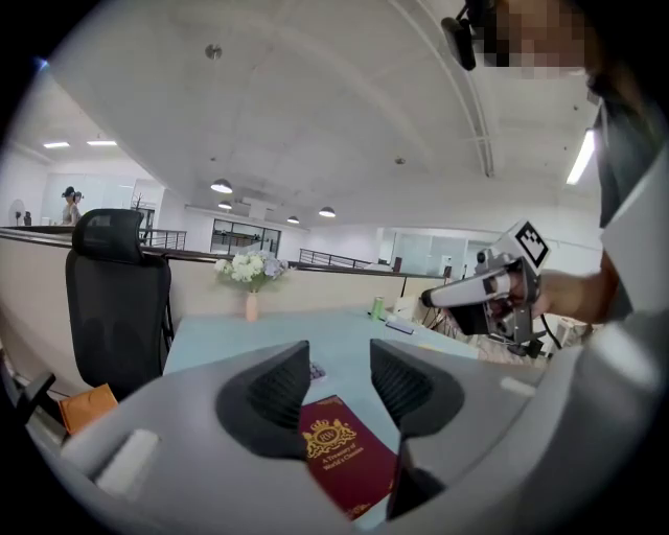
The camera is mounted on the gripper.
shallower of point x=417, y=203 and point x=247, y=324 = point x=247, y=324
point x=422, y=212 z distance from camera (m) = 3.49
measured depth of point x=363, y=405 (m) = 0.31
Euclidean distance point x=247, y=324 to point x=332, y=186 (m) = 5.18
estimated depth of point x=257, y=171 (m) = 4.08
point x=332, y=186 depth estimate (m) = 4.91
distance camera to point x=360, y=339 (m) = 0.66
